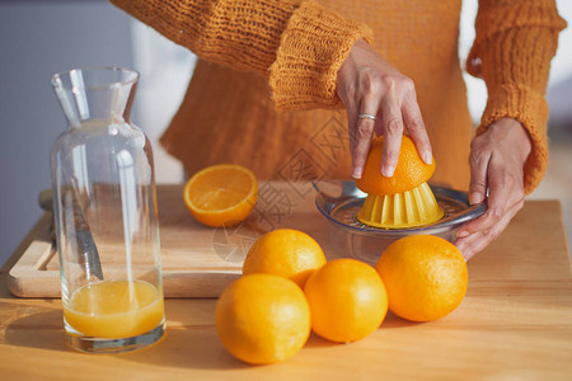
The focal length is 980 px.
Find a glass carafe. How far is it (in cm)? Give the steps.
Location: (104, 215)
Edge pixels: (94, 67), (117, 349)
Span in the image = √((117 - 94)² + (349 - 67)²) = 283 px
Actual span ≈ 21.8 cm
Depth = focal length × actual span / span in the image = 980 × 21.8 / 283 = 75.5 cm
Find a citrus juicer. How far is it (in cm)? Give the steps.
Location: (376, 236)
Edge pixels: (327, 220), (484, 211)
Span in the image = √((484 - 327)² + (220 - 211)²) = 157 px
Actual span ≈ 14.6 cm
Depth = focal length × actual span / span in the image = 980 × 14.6 / 157 = 91.1 cm
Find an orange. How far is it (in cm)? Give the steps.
Location: (262, 319)
Edge pixels: (216, 311), (310, 327)
Span in the image = √((310 - 216)² + (327 - 311)²) = 95 px
Actual span ≈ 6.9 cm
Depth = focal length × actual span / span in the image = 980 × 6.9 / 95 = 71.2 cm
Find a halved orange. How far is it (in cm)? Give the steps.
Location: (221, 194)
Edge pixels: (184, 202), (257, 187)
Span in the image = √((257 - 184)² + (202 - 187)²) = 75 px
Actual span ≈ 7.7 cm
Depth = focal length × actual span / span in the image = 980 × 7.7 / 75 = 100.6 cm
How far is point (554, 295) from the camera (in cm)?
84.6
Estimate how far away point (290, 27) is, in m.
0.903
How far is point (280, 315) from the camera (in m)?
0.711
